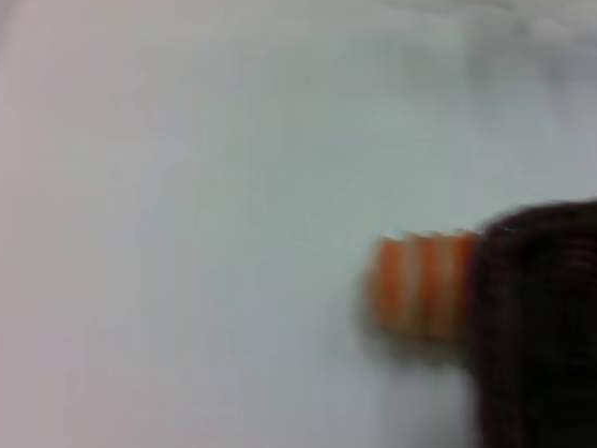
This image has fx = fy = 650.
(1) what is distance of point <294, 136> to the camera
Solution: 320 mm
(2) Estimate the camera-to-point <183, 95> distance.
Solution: 341 mm
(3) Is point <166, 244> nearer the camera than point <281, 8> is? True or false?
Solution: True
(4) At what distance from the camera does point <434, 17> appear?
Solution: 371 mm
